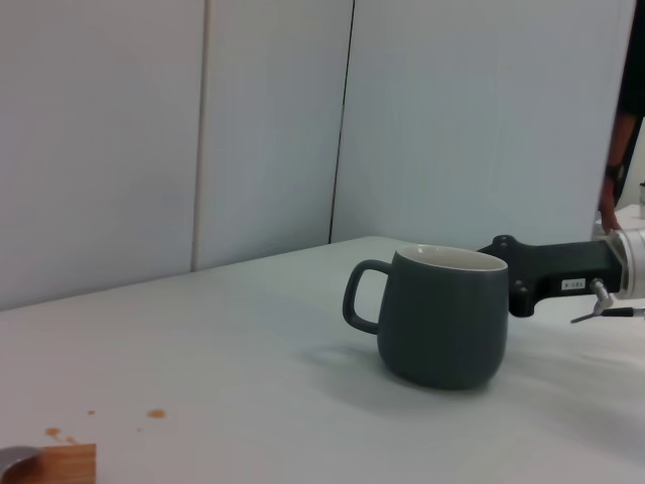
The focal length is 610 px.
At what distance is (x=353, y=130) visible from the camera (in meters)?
0.93

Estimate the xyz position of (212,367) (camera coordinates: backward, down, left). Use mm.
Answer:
(-436, 87, 73)

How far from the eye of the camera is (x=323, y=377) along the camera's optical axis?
1.426ft

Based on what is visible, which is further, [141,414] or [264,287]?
[264,287]

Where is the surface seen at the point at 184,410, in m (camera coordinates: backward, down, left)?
(-0.370, 0.100, 0.078)

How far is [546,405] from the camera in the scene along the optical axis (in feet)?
1.39

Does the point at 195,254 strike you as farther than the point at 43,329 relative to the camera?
Yes

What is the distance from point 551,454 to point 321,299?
304mm

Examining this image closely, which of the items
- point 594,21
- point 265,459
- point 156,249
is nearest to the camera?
point 265,459

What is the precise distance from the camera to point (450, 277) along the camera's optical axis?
418 mm

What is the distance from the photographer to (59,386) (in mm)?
387

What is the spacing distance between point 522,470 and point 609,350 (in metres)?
0.26

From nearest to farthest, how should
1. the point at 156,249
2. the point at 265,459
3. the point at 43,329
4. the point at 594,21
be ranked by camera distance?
1. the point at 265,459
2. the point at 43,329
3. the point at 156,249
4. the point at 594,21

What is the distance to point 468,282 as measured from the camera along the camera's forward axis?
1.370ft

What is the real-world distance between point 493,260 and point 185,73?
35.1 centimetres

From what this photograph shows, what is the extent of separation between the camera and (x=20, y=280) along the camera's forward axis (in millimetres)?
519

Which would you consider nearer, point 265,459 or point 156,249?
point 265,459

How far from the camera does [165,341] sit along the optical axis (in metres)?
0.48

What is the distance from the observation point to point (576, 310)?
2.212ft

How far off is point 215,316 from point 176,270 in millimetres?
131

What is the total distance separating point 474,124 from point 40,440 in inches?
27.66

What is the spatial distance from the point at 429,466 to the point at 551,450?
3.22 inches

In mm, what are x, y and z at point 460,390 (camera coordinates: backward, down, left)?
(-433, 103, -101)
